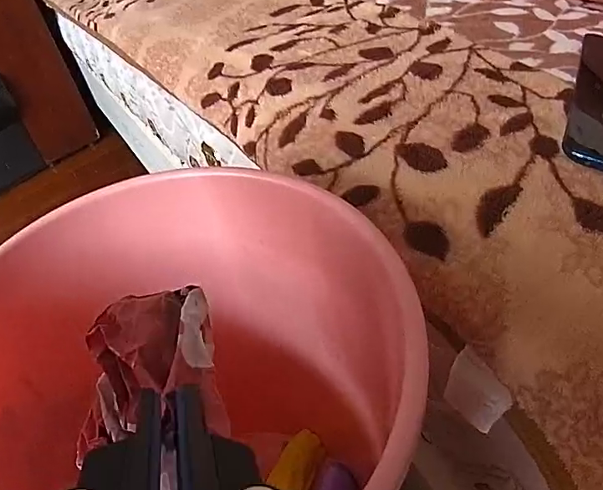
Between the point at <61, 34> and the crumpled red-and-white wrapper at <147, 347>, what's the distance (mm)? A rough figure will do. 1360
How far away does the leaf-patterned blanket at <466, 109> sit from the point where this was shot (mm)? A rough figure will do. 275
How far does the camera sit from the point at <61, 34> (mm)? A rough figure will do. 1202
The leaf-patterned blanket at <466, 109> to the point at <154, 41>, how far (mm)? A rough figure will do. 379
closest to cam between the crumpled red-and-white wrapper at <147, 347> and the point at <272, 237>? crumpled red-and-white wrapper at <147, 347>
How far off is the point at <305, 144> from whoever took this picture (mm)? A rough figure will do. 313
Which object lies further away from the lens, the point at <219, 70> or the point at <9, 267>? point at <219, 70>
depth from camera for the point at <18, 186>
Measure in mm. A rough figure will do. 1319
